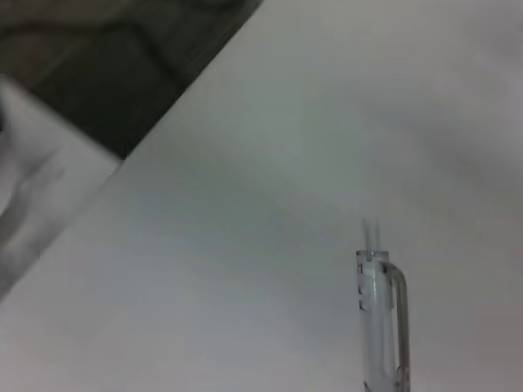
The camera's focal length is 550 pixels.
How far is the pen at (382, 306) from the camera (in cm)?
32.1
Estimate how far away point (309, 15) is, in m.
0.388
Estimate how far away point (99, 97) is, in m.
1.259
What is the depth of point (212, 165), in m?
0.327
